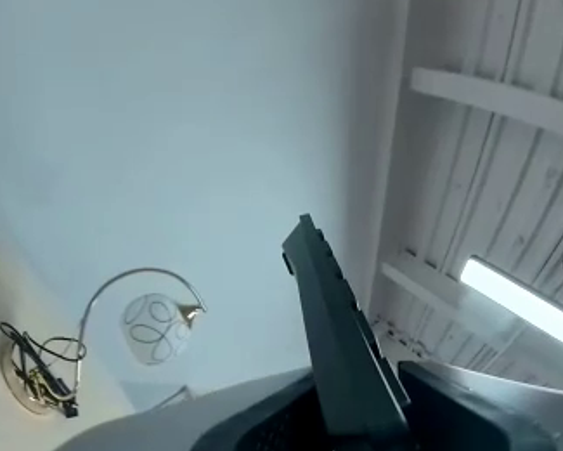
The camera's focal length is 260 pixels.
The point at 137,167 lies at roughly 1.08m from the camera.
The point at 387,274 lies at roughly 2.43m from the camera.
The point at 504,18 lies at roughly 0.92m from the camera.
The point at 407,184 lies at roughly 1.93m from the camera.
